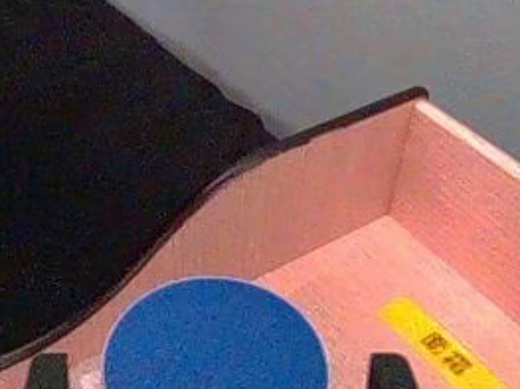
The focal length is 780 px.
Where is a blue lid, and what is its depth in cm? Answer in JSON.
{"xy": [216, 370], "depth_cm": 17.7}
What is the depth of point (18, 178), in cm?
44.6
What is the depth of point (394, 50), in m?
0.379
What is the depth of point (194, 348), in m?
0.181
